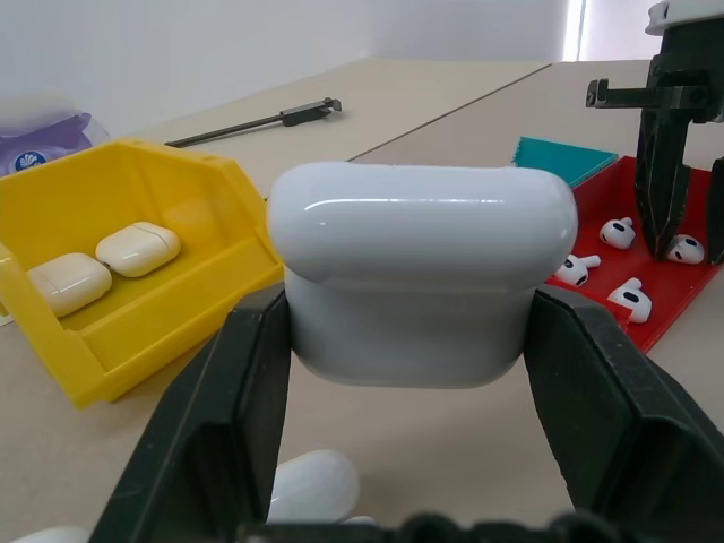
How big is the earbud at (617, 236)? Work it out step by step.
True size ≈ 1.7 cm
Edge pixels: (614, 219), (620, 248)
Size in pixels = √((620 - 614)² + (248 - 219)²) = 30 px
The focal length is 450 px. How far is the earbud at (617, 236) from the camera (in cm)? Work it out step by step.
Depth = focal length · true size / size in pixels = 450 · 1.7 / 30 = 25.5 cm
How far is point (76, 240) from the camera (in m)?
0.287
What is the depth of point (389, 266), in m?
0.072
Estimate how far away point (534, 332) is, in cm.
8.7
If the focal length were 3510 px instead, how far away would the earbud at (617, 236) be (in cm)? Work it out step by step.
Depth = focal length · true size / size in pixels = 3510 · 1.7 / 30 = 198.9 cm
